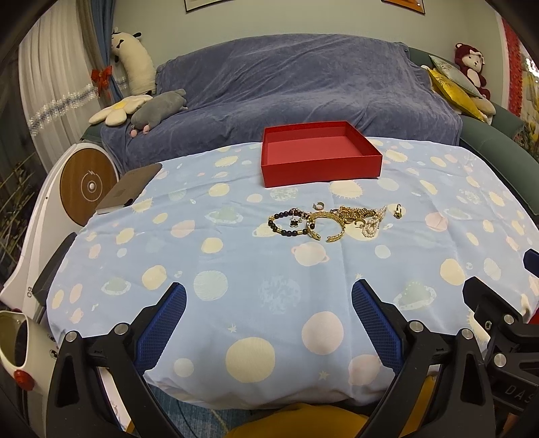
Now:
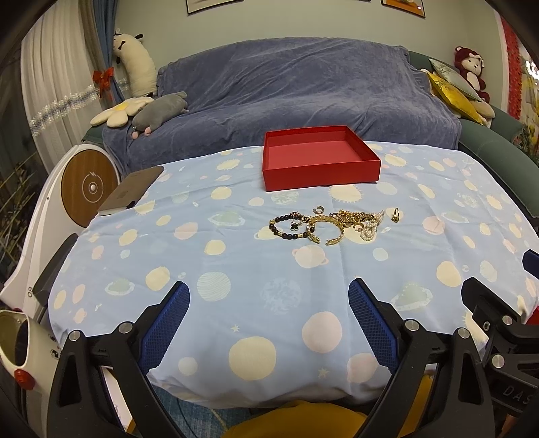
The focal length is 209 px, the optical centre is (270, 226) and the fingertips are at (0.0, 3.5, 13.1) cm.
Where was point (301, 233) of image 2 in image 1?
[301, 229]
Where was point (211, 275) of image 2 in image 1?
[208, 273]
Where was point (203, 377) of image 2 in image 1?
[199, 379]
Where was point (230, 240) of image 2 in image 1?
[228, 238]
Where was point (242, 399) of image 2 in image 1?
[239, 401]
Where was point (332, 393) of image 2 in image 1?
[333, 396]
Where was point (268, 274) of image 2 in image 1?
[267, 272]
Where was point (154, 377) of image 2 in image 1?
[150, 378]
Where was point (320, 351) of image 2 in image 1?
[320, 352]
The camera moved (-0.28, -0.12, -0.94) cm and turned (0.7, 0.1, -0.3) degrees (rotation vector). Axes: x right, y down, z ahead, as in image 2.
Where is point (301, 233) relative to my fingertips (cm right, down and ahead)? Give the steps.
Same point in image 1: (301, 229)
Lens distortion: small
Without the rotation = (301, 229) rotated by (-0.7, -0.1, 0.3) degrees = (301, 232)
Shift in y = 232 - 233 = -1 px, too small to triangulate
Depth by eye: about 32.5 cm
Right of the camera = (x - centre x) * depth / focal length = (301 - 270) * 32.5 / 209 = 4.8 cm
Down from the camera = (y - centre y) * depth / focal length = (233 - 226) * 32.5 / 209 = 1.1 cm
From the fingertips = (right, down, depth) - fingertips = (4.8, 1.1, 32.5) - (0.0, 3.5, 13.1) = (4.8, -2.4, 19.4) cm
Between the fingers? no
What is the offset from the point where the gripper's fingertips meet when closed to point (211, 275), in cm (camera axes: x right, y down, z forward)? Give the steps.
Same point in image 1: (208, 273)
Lens distortion: small
Without the rotation = (208, 273) rotated by (-0.7, -0.1, 0.3) degrees = (207, 275)
Shift in x = 207 - 211 = -4 px, too small to triangulate
Depth by eye: about 28.5 cm
Right of the camera: about -8.5 cm
Down from the camera: about 6.9 cm
From the fingertips = (right, down, depth) - fingertips = (-8.5, 6.9, 28.5) - (0.0, 3.5, 13.1) = (-8.5, 3.4, 15.4) cm
Between the fingers? no
